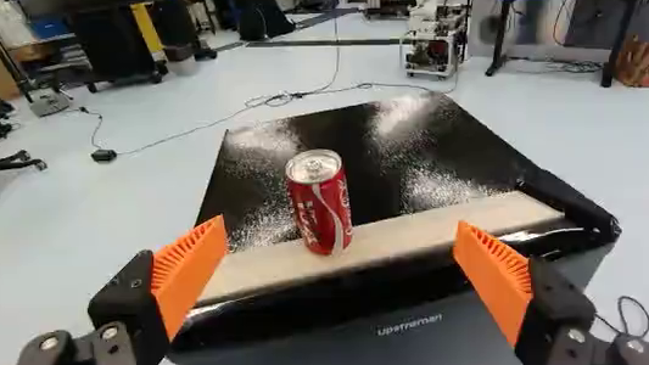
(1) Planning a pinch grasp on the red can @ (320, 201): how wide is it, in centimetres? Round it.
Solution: about 5 cm
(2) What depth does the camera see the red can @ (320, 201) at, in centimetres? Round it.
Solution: about 27 cm
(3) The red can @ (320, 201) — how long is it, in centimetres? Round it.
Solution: about 11 cm
